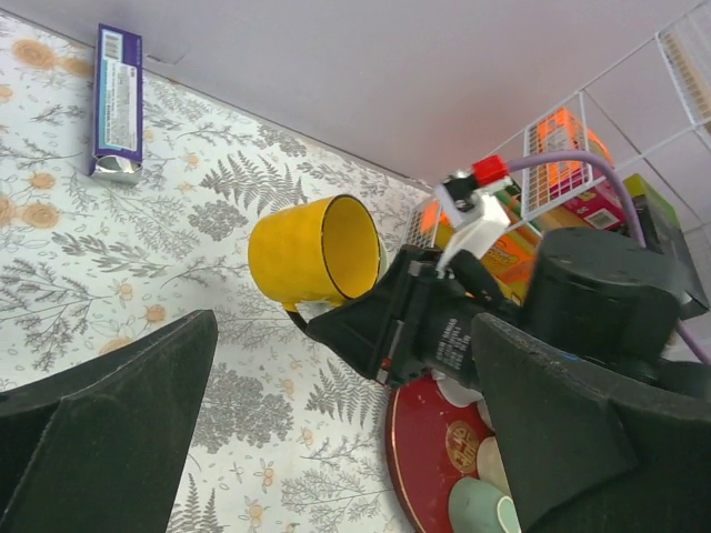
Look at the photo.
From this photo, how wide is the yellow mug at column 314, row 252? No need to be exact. Around 78 mm.
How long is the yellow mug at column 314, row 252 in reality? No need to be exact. Around 115 mm.
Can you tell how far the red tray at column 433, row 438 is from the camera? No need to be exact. Around 592 mm.
